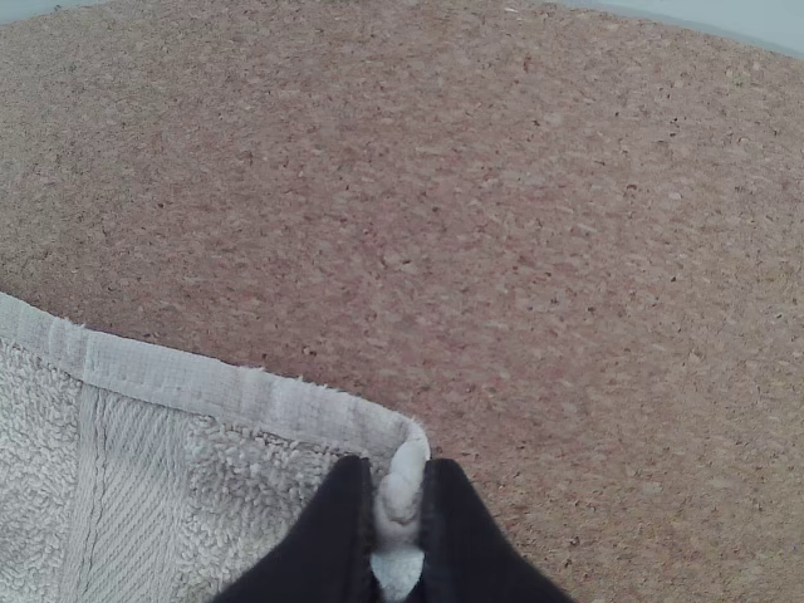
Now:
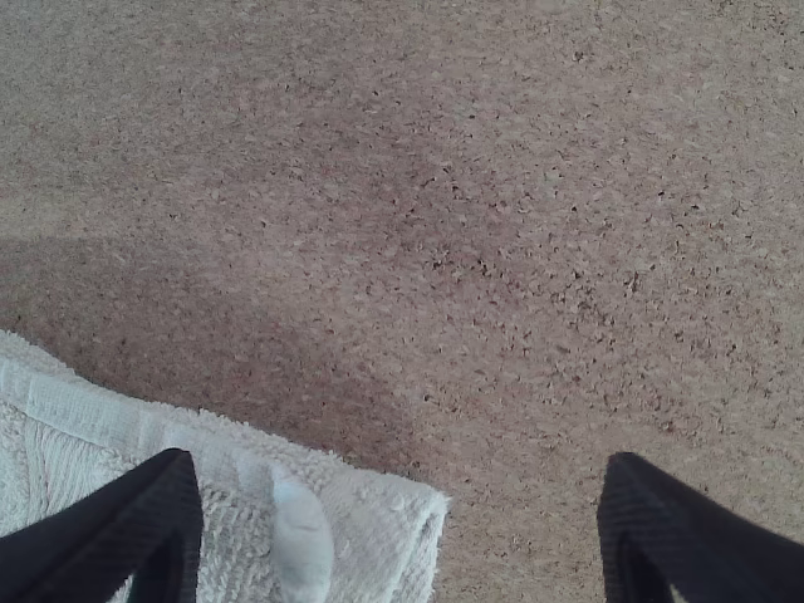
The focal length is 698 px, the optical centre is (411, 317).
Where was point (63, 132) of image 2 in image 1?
out of view
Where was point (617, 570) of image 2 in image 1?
on the gripper
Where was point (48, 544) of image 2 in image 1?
on the gripper
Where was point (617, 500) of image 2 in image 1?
on the gripper
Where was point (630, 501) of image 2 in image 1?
on the gripper
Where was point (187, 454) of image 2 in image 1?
on the gripper
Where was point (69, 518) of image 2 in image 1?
on the gripper
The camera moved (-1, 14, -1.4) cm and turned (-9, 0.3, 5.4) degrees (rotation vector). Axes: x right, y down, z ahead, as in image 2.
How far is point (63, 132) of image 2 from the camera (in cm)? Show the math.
Match in image 1: out of view, so can't triangulate
Depth ≈ 14.8 cm
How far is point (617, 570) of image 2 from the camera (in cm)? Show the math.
Match in image 1: it moves with the camera, so can't triangulate
Depth ≈ 8.8 cm
